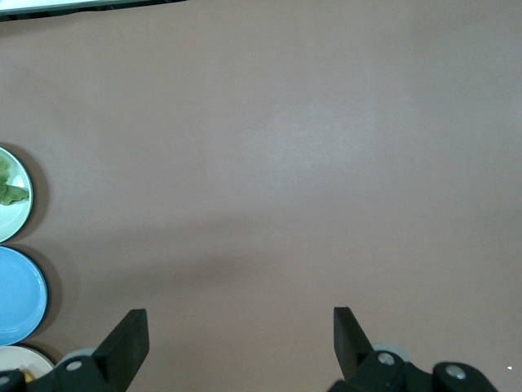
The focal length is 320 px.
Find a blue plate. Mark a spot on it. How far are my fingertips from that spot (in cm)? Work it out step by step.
Where the fingertips would meet: pixel (242, 312), depth ≈ 16.4 cm
Blue plate: pixel (22, 282), depth ≈ 62.3 cm
Ahead = object depth - fingertip depth = 62.3 - 16.4 = 45.9 cm
Right of the fingertips ≈ -46.8 cm
Down from the fingertips ≈ 10.9 cm
Straight-line distance = √(ahead² + right² + down²) = √(45.9² + (-46.8)² + 10.9²) = 66.5 cm
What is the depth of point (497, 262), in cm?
63.5
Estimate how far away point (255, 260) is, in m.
0.635
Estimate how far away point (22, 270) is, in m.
0.619
